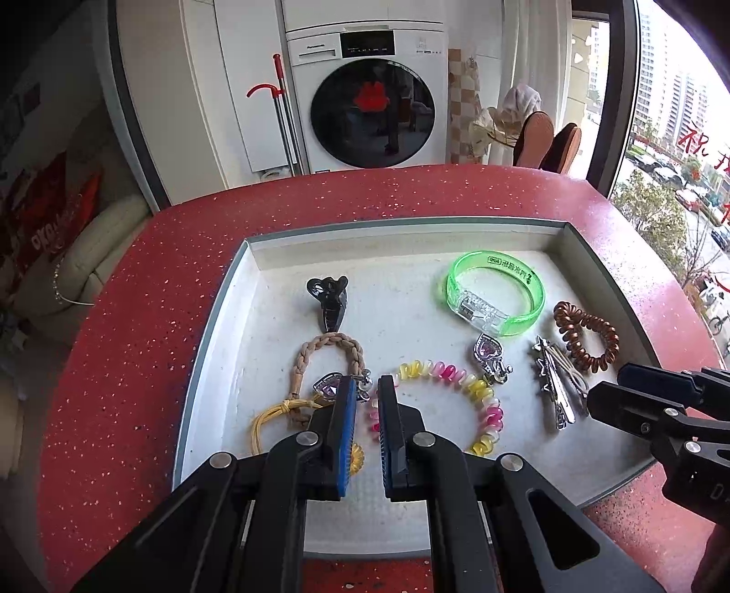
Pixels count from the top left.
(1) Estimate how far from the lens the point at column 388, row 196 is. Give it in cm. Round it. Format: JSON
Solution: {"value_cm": 30}
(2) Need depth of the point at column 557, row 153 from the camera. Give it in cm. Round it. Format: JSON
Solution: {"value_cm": 64}
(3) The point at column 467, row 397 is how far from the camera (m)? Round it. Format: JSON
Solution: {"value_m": 0.15}
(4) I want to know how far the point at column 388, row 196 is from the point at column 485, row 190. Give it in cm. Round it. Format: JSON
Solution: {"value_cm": 13}
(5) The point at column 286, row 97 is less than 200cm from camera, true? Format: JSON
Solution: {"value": true}
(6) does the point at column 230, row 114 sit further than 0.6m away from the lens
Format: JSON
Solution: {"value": true}
